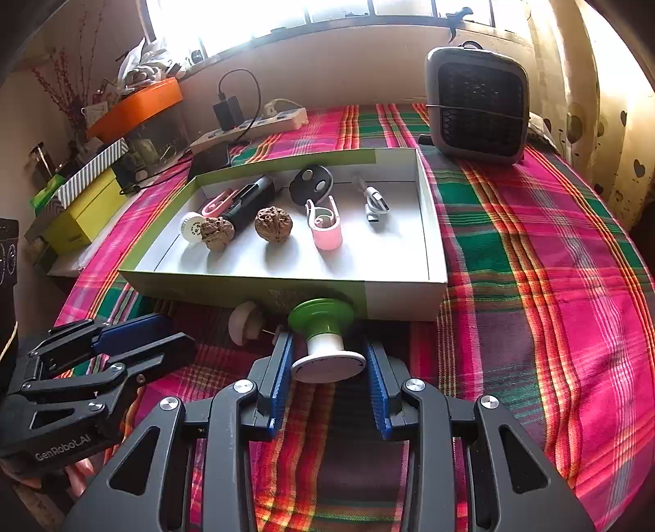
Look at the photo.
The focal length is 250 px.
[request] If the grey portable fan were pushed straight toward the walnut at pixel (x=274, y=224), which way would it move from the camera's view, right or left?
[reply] left
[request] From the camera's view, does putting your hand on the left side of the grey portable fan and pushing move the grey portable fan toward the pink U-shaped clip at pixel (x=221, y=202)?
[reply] no
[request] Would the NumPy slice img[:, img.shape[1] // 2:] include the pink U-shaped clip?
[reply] no
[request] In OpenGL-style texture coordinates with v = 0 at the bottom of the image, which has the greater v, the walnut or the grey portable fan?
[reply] the grey portable fan
